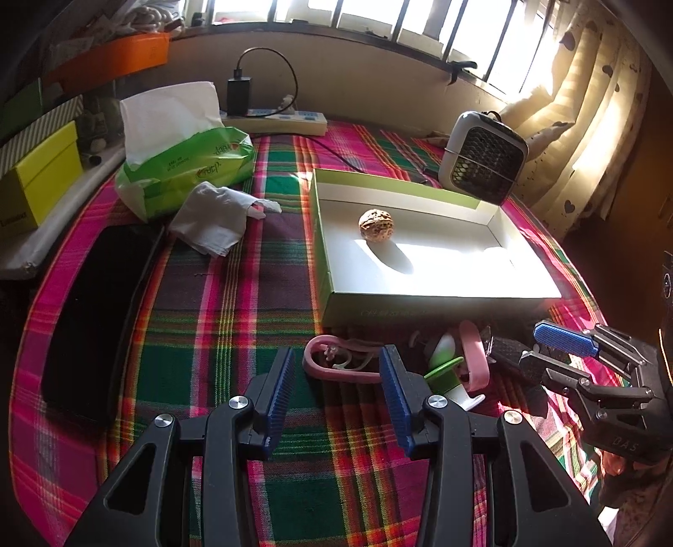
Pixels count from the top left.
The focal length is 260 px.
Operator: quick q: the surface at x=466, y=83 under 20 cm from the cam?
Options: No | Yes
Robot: No
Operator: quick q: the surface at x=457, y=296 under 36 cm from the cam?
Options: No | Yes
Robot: Yes
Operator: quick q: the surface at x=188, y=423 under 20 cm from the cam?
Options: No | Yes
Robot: Yes
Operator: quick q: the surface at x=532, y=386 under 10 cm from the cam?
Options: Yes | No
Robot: No
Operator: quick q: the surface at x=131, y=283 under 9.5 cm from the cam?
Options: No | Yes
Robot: No
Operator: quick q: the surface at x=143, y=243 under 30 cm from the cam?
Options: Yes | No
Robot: Yes
